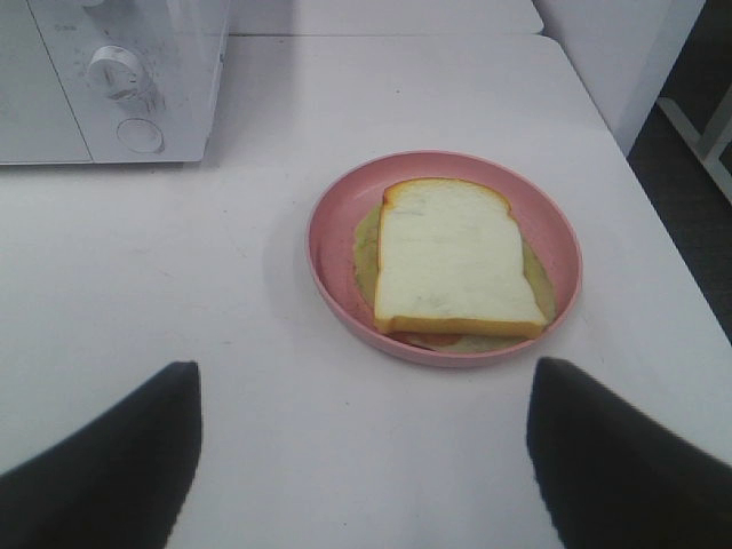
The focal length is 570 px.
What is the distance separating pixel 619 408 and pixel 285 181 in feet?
1.474

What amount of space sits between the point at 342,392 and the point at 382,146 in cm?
26.4

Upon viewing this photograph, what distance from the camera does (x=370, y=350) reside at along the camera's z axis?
407 mm

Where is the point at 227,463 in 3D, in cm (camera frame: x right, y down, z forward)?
(-8.5, 12.9, 35.3)

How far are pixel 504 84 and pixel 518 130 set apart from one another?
84 mm

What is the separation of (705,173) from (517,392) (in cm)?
159.2

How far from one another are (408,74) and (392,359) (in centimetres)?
36.5

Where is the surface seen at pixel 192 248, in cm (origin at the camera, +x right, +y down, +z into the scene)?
(-14.0, -0.3, 46.4)

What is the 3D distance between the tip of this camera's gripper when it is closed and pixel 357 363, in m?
0.284

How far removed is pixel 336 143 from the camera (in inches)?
21.95

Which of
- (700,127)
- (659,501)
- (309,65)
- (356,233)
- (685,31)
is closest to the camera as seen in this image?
(659,501)

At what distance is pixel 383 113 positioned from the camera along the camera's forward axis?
592mm

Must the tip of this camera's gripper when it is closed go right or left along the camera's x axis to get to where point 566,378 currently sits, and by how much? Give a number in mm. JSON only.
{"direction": "right", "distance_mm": 37}

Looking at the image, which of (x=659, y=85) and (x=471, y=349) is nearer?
(x=471, y=349)

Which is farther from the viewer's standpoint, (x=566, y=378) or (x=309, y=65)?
(x=309, y=65)

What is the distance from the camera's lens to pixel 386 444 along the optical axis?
1.191 ft

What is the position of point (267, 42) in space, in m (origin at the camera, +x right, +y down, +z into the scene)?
(-0.116, -0.246, 0.672)

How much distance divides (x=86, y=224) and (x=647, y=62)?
51.3 cm

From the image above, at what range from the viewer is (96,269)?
44.7cm

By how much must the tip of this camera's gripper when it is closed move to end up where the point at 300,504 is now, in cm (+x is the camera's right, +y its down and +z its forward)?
(-3.9, 11.7, 21.8)

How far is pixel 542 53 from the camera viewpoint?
683 mm

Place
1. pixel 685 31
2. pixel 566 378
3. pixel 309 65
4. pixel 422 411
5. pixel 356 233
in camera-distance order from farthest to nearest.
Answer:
1. pixel 309 65
2. pixel 685 31
3. pixel 356 233
4. pixel 422 411
5. pixel 566 378

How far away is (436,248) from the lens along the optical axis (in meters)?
0.404

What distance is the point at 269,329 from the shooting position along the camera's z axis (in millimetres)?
416

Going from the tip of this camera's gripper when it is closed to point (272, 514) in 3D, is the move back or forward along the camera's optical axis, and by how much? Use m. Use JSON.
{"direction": "forward", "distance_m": 0.214}

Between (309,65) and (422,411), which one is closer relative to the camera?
(422,411)

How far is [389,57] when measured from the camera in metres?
0.662
